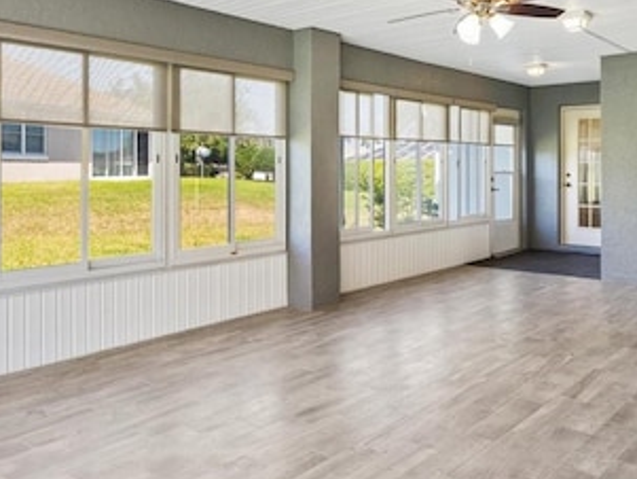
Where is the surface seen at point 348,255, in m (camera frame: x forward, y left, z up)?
(7.18, -0.33, -0.15)

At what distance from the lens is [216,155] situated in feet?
18.8

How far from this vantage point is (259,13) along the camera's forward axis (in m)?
5.49

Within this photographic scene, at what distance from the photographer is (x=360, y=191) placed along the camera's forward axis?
24.4 feet

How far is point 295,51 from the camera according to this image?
6173 millimetres

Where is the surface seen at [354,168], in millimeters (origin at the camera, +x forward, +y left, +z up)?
(7323, -419, 857)

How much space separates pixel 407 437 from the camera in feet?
11.3

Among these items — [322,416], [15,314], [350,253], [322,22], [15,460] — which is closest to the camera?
[15,460]

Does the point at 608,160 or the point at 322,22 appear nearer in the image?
the point at 322,22

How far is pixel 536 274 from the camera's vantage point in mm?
8294

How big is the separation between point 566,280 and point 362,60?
369 centimetres

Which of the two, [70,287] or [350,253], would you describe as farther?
[350,253]

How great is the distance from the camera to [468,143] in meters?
9.07

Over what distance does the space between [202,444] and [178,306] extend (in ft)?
7.39

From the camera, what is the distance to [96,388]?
413 centimetres

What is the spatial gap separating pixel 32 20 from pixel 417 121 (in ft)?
16.6

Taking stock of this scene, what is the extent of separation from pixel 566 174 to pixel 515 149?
2.97ft

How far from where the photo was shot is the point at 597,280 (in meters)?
7.85

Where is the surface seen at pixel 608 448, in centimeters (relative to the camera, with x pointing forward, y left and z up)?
(333, -146, -103)

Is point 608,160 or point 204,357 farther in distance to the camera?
point 608,160

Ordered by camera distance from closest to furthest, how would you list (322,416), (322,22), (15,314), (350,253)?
(322,416) → (15,314) → (322,22) → (350,253)

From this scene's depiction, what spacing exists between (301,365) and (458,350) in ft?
4.15

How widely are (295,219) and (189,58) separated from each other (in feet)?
6.47
